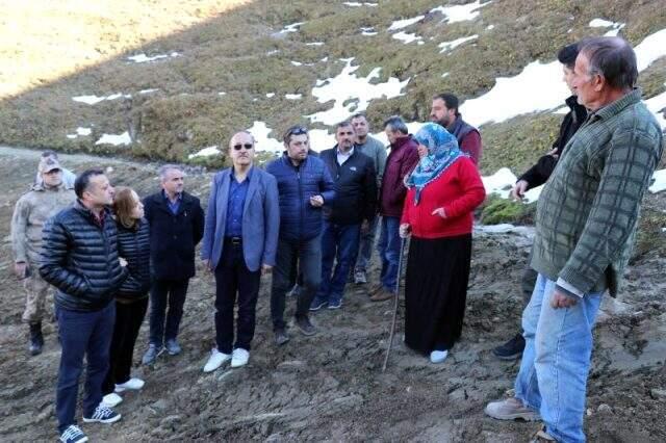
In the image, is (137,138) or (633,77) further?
(137,138)

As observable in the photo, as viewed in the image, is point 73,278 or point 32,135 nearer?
point 73,278

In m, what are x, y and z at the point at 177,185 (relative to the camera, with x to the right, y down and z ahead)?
(-1.62, -0.37, 5.97)

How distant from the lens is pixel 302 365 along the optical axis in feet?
19.3

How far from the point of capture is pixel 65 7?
34656 mm

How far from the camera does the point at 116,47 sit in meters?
31.8

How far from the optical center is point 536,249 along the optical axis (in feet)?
11.5

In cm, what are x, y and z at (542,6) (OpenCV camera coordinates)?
(725, -743, 1986)

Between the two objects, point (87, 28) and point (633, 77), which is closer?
point (633, 77)

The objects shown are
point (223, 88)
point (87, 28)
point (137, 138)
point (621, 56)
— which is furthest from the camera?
point (87, 28)

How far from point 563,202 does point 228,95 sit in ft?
72.2

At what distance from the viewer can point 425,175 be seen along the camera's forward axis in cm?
528

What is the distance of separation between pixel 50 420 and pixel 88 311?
1579 mm

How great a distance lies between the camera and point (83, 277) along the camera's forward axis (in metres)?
4.73

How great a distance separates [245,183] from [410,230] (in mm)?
1691

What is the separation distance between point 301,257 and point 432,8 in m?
23.1

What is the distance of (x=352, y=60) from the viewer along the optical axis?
2452 centimetres

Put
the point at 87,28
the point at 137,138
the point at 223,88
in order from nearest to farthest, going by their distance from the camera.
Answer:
1. the point at 137,138
2. the point at 223,88
3. the point at 87,28

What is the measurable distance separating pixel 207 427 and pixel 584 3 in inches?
731

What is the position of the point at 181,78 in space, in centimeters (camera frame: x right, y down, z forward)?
(-712, -673, 2700)

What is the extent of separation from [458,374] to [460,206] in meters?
1.51

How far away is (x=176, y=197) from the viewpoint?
609cm

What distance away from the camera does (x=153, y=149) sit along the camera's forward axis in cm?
2009
